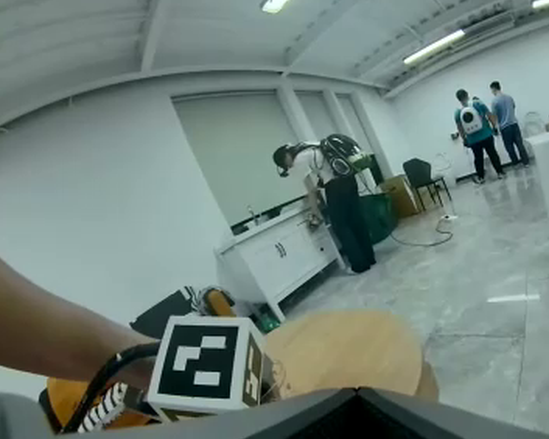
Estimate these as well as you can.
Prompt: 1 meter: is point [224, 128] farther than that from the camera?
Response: yes

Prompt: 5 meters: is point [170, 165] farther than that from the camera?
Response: no

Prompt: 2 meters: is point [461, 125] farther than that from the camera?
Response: yes

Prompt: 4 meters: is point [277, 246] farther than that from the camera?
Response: no

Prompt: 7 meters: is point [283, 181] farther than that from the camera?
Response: no

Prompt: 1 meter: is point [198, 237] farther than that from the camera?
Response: yes

